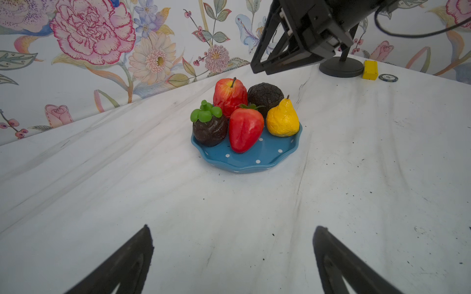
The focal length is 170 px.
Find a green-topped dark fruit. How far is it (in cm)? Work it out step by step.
Position in the image: (210, 121)
Edge pixels: (193, 110), (224, 138)
Apparent size = √((224 - 193)² + (138 - 110)²) = 42 px
Physical size ≈ 6.3 cm
Depth = focal length × physical size / apparent size = 170 × 6.3 / 42 = 25.5 cm
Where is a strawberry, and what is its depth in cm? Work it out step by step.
Position in the image: (246, 123)
Edge pixels: (246, 105), (246, 151)
Apparent size = 151 - 105 = 46 px
Physical size ≈ 7.1 cm
Depth = focal length × physical size / apparent size = 170 × 7.1 / 46 = 26.2 cm
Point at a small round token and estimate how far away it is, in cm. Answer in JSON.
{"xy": [388, 78], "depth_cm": 42.3}
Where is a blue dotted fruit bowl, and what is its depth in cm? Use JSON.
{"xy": [272, 148], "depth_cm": 27.6}
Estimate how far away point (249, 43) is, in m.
0.575
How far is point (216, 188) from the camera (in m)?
0.242
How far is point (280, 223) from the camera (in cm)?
20.2
